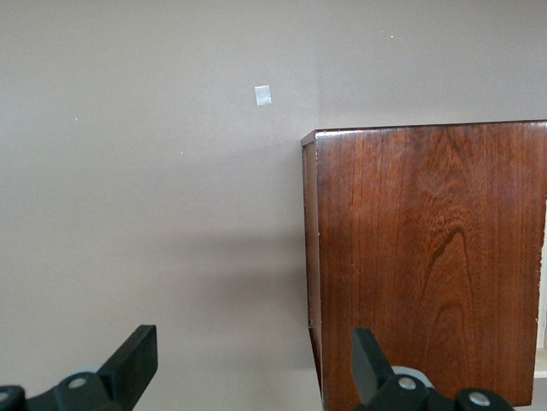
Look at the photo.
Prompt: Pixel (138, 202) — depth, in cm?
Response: 57.1 cm

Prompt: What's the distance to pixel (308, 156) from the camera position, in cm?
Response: 45.5 cm

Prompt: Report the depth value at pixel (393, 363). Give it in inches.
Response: 15.3 in

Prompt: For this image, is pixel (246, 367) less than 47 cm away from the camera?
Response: nope

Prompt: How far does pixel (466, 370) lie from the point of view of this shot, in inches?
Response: 15.5 in

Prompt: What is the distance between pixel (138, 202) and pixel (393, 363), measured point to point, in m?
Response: 0.462 m

